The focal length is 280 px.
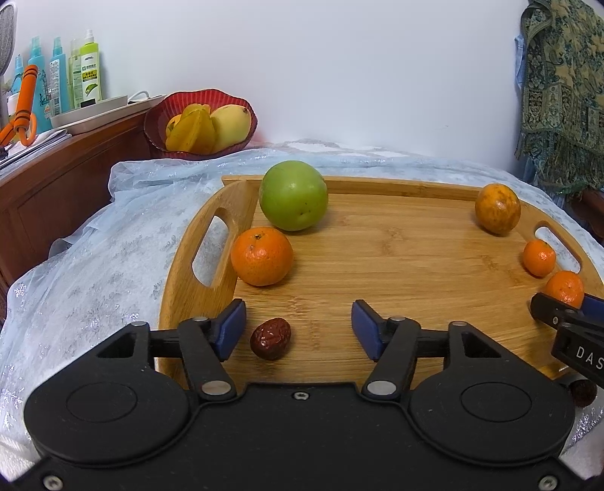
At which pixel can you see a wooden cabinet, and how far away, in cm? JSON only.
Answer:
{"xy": [64, 189], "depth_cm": 27.9}

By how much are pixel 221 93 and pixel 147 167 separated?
0.29 m

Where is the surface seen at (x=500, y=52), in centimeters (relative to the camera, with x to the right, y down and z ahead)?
(52.1, -48.3, 47.2)

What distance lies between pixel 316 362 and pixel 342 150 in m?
0.49

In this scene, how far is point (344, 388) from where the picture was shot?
6.1 cm

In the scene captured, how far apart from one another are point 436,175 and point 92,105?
591 millimetres

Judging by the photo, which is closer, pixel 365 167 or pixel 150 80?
pixel 365 167

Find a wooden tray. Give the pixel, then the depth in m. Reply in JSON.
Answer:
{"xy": [396, 264], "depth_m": 0.213}

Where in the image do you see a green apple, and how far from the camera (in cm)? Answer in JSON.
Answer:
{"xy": [293, 200], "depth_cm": 21.7}

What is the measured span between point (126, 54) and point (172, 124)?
0.33 meters

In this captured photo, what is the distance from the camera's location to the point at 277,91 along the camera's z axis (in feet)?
1.92

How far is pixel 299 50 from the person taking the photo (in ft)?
1.74

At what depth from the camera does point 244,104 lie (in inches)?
20.70

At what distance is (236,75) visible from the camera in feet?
1.84

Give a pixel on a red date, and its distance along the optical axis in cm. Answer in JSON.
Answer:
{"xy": [271, 338], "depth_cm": 14.0}

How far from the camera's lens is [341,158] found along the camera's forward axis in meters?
0.43

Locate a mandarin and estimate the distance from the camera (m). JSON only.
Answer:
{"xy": [261, 256], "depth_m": 0.176}

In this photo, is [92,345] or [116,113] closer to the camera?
[92,345]

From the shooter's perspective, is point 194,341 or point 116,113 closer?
point 194,341

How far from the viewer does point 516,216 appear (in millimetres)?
224

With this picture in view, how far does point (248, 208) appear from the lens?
27.0 centimetres

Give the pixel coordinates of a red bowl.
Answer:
(206, 98)

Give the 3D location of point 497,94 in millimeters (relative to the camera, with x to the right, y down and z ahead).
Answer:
(522, -379, 539)
